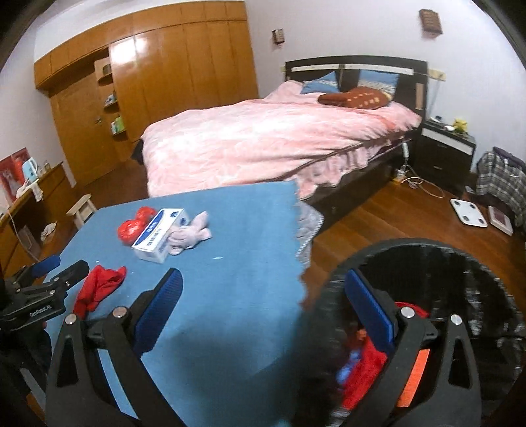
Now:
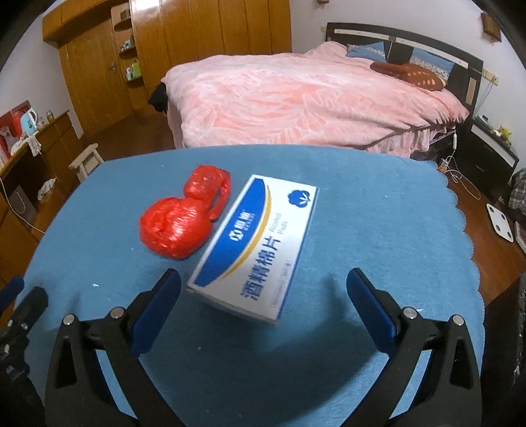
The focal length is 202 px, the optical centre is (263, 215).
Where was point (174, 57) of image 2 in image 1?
[152, 112]
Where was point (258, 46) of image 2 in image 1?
[227, 94]
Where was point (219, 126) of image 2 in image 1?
[166, 183]
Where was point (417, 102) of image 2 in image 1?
[340, 127]
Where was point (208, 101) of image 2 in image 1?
[162, 165]
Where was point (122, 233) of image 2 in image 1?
[111, 241]
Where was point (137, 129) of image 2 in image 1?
[124, 181]
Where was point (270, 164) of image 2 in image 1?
[180, 203]
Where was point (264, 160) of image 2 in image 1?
[178, 201]
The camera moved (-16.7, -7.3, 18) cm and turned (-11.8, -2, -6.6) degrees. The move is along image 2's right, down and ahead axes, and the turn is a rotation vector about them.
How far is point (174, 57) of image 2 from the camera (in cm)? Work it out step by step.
Same point in image 1: (152, 112)
Lens distortion: too large to triangulate
Depth by eye ≈ 182.9 cm
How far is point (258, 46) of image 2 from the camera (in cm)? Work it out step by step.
Same point in image 1: (227, 94)
Lens distortion: too large to triangulate
Depth by eye ≈ 221.2 cm
